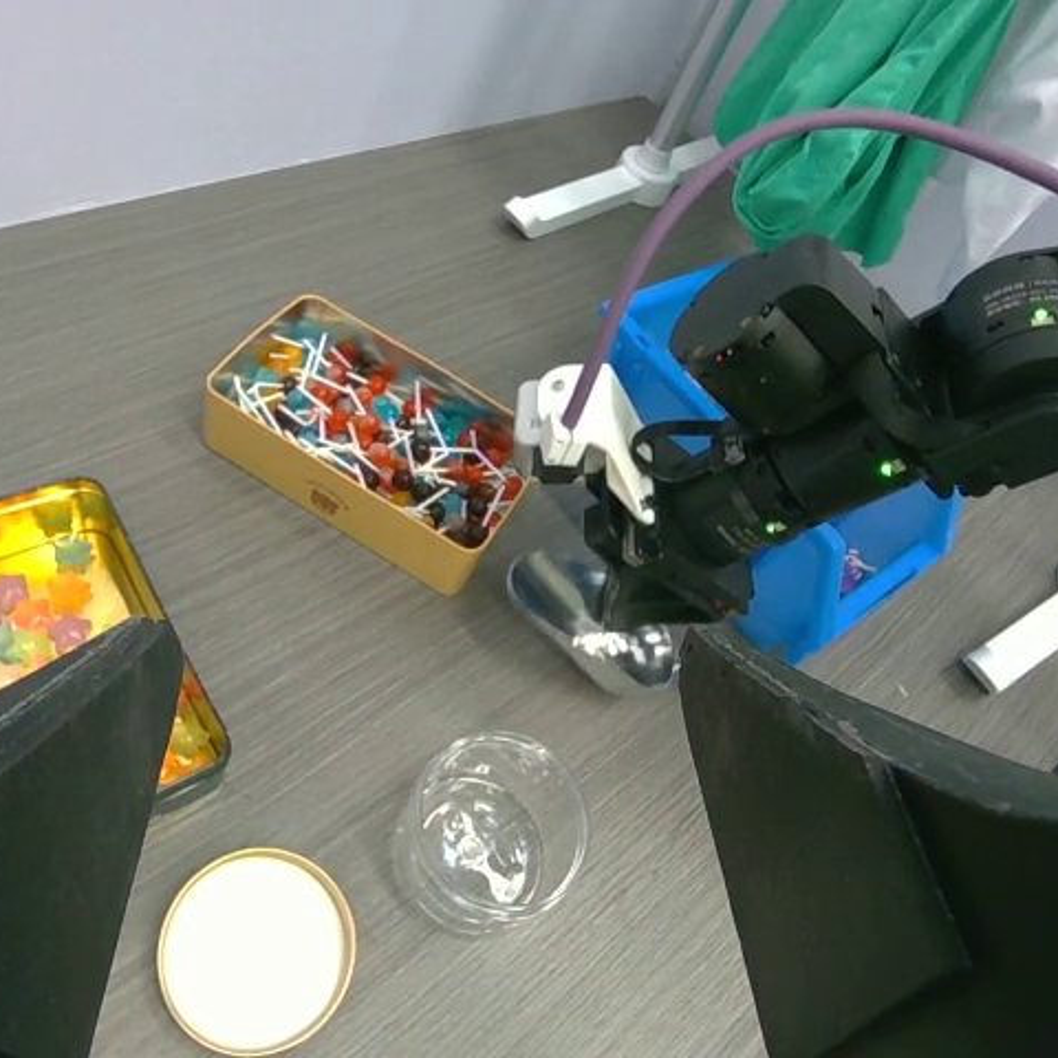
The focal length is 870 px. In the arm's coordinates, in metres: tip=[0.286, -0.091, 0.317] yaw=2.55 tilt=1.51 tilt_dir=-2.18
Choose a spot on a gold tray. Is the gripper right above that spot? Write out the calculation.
Gold tray: pixel (9, 534)
Spot straight below the gripper: (287, 961)
Gap right in the picture ≈ -0.163 m
Gap up in the picture ≈ 0.192 m
Picture right, in the arm's axes = (cos(yaw), sin(yaw)) = (cos(2.55), sin(2.55)) = (-0.830, 0.558)
Picture up, in the arm's axes = (-sin(yaw), cos(yaw)) = (-0.558, -0.830)
Move = gap right × picture right + gap up × picture up = -0.163 × (-0.830, 0.558) + 0.192 × (-0.558, -0.830) = (0.028, -0.250) m
Target = tip + move = (0.286, -0.091) + (0.028, -0.250) = (0.314, -0.341) m
Distance to move = √(0.028² + (-0.250)²) = 0.252 m
Lined up (within 0.02 m)? 0.252 ≥ 0.02, so no
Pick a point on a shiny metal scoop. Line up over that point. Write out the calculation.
Shiny metal scoop: pixel (554, 589)
Spot straight below the gripper: (287, 961)
Gap right in the picture ≈ 0.128 m
Gap up in the picture ≈ 0.188 m
Picture right, in the arm's axes = (cos(yaw), sin(yaw)) = (cos(2.55), sin(2.55)) = (-0.830, 0.558)
Picture up, in the arm's axes = (-sin(yaw), cos(yaw)) = (-0.558, -0.830)
Move = gap right × picture right + gap up × picture up = 0.128 × (-0.830, 0.558) + 0.188 × (-0.558, -0.830) = (-0.211, -0.085) m
Target = tip + move = (0.286, -0.091) + (-0.211, -0.085) = (0.075, -0.176) m
Distance to move = √((-0.211)² + (-0.085)²) = 0.227 m
Lined up before moving (within 0.02 m)? 0.227 ≥ 0.02, so no
